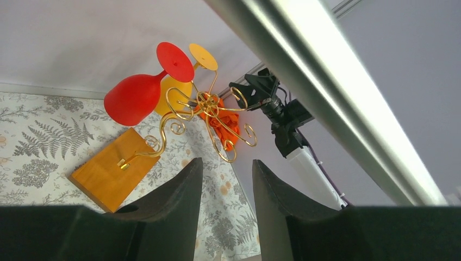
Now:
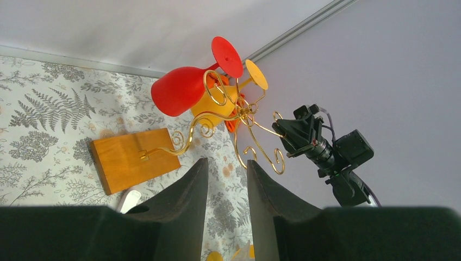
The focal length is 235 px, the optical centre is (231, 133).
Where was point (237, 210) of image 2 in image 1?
[237, 227]
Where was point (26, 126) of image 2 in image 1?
[29, 155]
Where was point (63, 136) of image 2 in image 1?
[63, 163]
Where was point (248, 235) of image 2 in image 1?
[249, 253]
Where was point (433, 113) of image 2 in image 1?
[418, 120]
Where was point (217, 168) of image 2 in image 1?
[214, 187]
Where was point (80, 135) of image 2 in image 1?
[79, 160]
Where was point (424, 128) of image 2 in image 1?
[411, 136]
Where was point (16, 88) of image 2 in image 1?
[20, 120]
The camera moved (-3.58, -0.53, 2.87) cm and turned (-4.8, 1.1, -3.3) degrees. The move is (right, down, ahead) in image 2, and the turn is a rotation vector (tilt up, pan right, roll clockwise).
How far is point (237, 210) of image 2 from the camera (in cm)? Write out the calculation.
Same point in image 1: (237, 227)
Lens distortion: small
With the camera's turn undone = (237, 227) rotated by (4.8, -1.1, 3.3) degrees = (228, 205)
Disparity in x = 228 - 237 = -9 px, too small to triangulate
Depth by eye ≈ 82.2 cm
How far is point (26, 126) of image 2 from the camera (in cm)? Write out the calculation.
Same point in image 1: (29, 155)
Lens distortion: small
With the camera's turn undone = (29, 155) rotated by (4.8, -1.1, 3.3) degrees = (21, 124)
Disparity in x = 21 - 26 = -5 px, too small to triangulate
Depth by eye ≈ 42.3 cm
